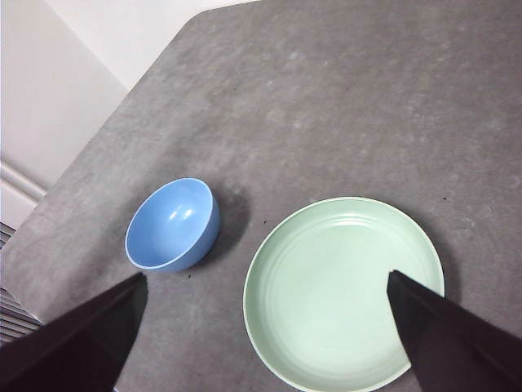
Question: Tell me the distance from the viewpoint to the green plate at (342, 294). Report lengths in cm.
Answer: The camera is separated from the green plate at (342, 294) by 37.1 centimetres.

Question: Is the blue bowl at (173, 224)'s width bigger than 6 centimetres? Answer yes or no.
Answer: yes

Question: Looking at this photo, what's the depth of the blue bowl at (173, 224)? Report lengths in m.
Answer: The z-distance from the camera to the blue bowl at (173, 224) is 0.535 metres.

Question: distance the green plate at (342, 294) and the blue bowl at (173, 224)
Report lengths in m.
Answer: Measured in 3D, the distance from the green plate at (342, 294) to the blue bowl at (173, 224) is 0.274 metres.

